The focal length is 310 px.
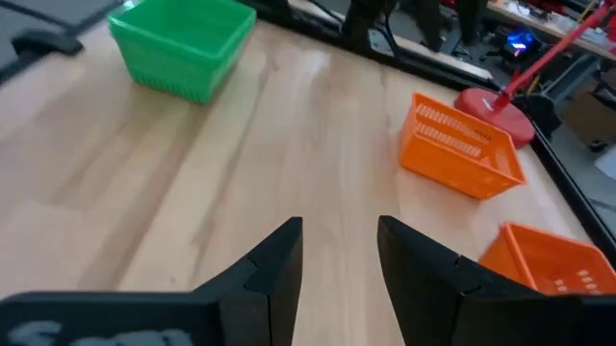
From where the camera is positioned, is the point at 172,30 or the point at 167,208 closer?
the point at 167,208

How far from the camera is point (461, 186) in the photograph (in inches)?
15.47

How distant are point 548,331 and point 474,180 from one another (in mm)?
379

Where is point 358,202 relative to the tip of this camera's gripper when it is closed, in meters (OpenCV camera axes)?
(0.041, 0.011, 0.226)

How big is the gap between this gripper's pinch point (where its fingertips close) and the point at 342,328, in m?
0.165

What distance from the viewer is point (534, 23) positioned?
6.582 feet

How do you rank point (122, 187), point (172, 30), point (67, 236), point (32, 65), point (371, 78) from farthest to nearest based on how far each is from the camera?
point (371, 78) → point (172, 30) → point (32, 65) → point (122, 187) → point (67, 236)

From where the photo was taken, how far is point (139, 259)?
22.8 centimetres

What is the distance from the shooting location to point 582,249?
303 millimetres

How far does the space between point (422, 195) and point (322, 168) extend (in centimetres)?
12.6

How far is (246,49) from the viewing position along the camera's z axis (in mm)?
483

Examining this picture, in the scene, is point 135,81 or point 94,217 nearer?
point 94,217

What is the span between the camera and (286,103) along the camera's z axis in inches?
16.43

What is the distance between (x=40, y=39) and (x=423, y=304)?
0.463 m

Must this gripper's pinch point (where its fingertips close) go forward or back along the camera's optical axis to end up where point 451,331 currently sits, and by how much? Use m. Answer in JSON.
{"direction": "back", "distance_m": 0.048}

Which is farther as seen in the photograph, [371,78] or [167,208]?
[371,78]

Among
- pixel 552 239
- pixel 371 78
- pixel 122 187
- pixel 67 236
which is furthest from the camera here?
pixel 371 78

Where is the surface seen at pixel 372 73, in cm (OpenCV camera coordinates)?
(11.1, -18.2, 56.0)

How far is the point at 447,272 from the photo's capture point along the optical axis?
6.6 cm

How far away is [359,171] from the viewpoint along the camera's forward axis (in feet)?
1.215

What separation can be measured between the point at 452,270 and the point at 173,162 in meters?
0.282

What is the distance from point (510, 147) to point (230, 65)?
1.259ft

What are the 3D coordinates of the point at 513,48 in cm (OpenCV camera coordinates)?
(227.3, -141.8, 346.0)

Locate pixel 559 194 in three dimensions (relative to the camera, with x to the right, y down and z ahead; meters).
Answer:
(0.386, 0.030, 0.479)

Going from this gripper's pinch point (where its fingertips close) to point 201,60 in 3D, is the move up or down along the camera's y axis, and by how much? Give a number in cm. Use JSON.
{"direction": "up", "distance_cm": 13.3}

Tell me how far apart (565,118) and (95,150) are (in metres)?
4.024

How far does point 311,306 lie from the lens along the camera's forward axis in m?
0.244
